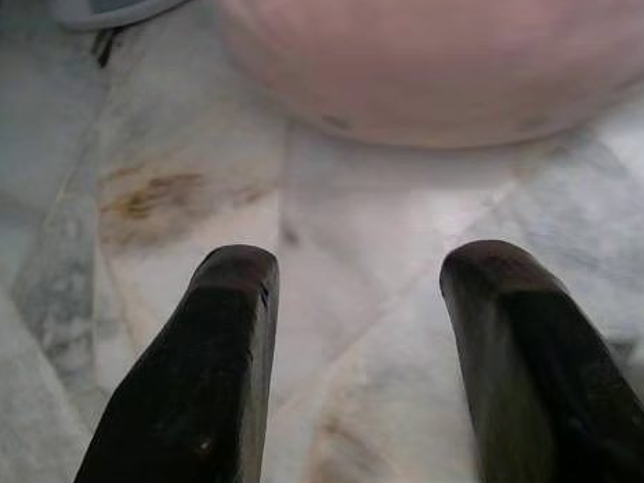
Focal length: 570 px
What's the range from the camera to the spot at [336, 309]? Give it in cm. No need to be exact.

66 centimetres

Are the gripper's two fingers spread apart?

Yes, there is a clear gap between the two fingers.

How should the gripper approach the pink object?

Slowly, without bumping its curved side.

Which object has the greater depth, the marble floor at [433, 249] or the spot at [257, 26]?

The marble floor at [433, 249]

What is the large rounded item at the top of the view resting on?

It is resting on the marble-patterned floor.

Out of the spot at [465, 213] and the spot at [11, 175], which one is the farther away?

The spot at [11, 175]

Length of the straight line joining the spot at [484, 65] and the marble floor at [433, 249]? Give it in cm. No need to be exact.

27 centimetres

